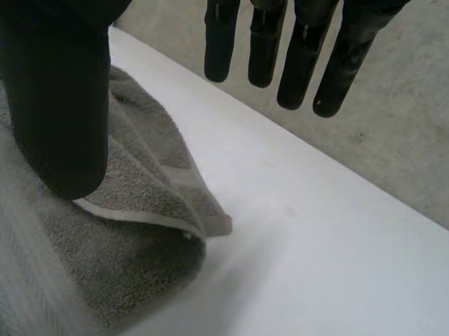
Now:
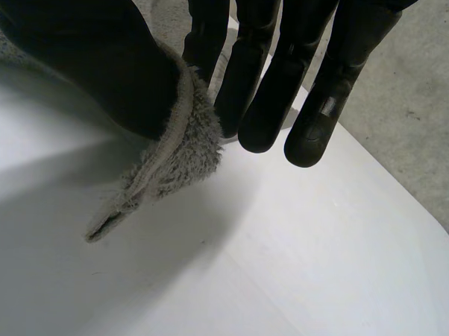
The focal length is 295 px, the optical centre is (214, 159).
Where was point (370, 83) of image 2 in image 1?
[414, 154]
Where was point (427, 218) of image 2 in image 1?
out of view
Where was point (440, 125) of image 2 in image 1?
out of view
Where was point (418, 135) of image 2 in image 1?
out of view
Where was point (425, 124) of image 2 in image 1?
out of view
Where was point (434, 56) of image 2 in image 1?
out of view
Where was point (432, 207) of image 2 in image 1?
out of view
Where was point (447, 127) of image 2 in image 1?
out of view
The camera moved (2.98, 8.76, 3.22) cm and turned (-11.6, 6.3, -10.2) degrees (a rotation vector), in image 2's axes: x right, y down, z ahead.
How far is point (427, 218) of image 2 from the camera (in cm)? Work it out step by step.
In image 1: out of view, so can't triangulate
Depth by eye ~ 55.8 cm
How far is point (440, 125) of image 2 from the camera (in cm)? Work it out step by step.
In image 1: out of view, so can't triangulate
Depth by eye ~ 55.7 cm
